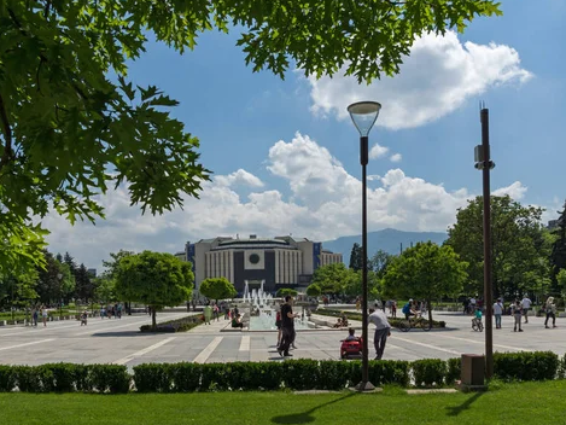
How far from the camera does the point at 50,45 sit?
8.79ft

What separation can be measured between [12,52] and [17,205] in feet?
5.73

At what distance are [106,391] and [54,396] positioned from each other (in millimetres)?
1082

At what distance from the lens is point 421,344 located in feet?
68.0

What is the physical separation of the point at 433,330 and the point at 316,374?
793 inches

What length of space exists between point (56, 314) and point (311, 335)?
156 feet

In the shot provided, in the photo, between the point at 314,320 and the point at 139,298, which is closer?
the point at 139,298

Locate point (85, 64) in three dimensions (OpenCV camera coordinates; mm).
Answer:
(-1068, -798, 2845)

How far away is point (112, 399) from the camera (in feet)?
31.6

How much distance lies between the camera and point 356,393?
10.2m

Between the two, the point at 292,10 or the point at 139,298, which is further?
the point at 139,298

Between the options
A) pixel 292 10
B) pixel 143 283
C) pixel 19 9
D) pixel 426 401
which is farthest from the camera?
pixel 143 283

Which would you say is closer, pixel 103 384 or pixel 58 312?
pixel 103 384

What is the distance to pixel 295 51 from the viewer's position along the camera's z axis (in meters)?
5.58

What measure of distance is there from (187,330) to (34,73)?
30427 millimetres

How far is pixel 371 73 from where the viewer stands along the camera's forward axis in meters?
5.72

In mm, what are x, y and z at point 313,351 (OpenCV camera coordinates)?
(1033, 4824, 18791)

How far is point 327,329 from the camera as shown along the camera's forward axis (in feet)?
98.8

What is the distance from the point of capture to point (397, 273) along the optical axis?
3151 centimetres

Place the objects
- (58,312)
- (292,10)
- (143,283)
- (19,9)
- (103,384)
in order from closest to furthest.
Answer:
(19,9), (292,10), (103,384), (143,283), (58,312)

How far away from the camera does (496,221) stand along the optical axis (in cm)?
5414

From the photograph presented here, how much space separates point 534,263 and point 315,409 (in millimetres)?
51312

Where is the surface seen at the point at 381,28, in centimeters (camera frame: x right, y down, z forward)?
(99, -185, 542)
